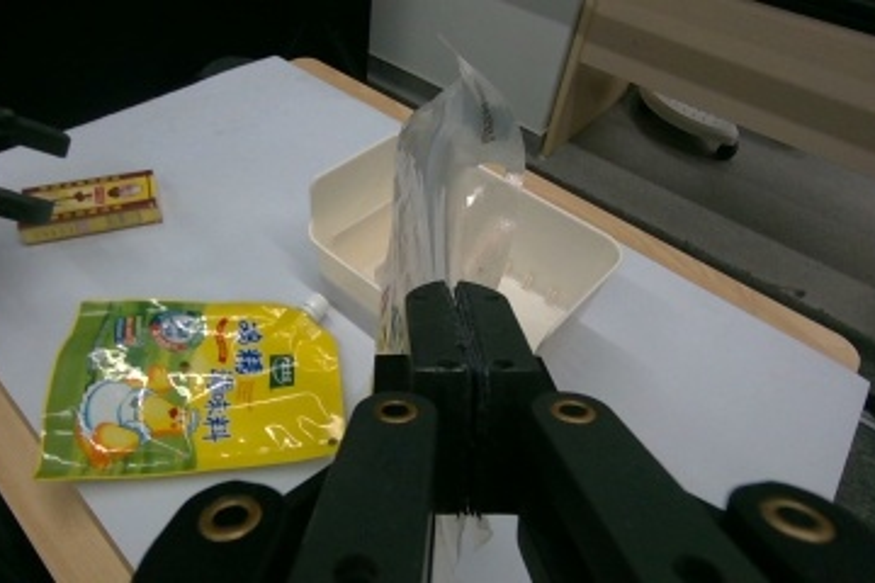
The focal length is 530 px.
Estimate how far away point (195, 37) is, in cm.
159.2
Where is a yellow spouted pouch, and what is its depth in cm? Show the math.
Location: (195, 385)
Edge pixels: (51, 389), (340, 385)
Apparent span = √((340 − 51)² + (389 − 385)²) = 289 px
Actual span ≈ 20.0 cm
Distance = focal length × actual span ÷ apparent span = 530 × 20.0 ÷ 289 = 36.7 cm
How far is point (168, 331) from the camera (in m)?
0.41
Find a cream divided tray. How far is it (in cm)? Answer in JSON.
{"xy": [565, 256], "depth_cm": 44.8}
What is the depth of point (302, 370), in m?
0.41
